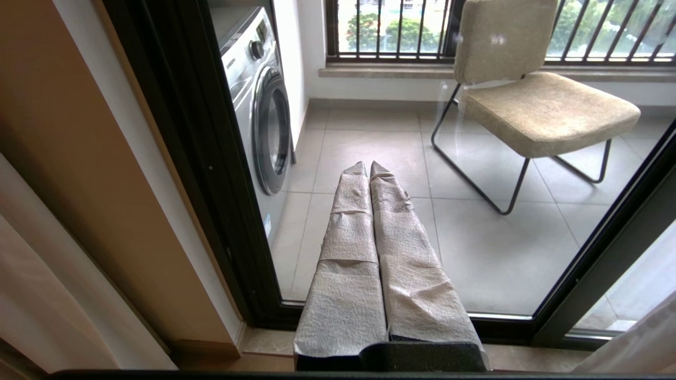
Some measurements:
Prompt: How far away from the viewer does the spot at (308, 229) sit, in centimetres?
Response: Around 160.7 cm.

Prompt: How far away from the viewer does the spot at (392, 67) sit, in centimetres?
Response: Around 217.7 cm.

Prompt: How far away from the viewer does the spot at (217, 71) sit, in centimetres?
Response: Around 63.9 cm.

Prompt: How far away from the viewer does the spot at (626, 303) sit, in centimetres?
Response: Around 132.5 cm.

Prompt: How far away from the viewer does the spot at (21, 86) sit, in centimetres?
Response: Around 52.5 cm.

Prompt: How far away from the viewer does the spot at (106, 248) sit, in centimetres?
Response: Around 80.7 cm.

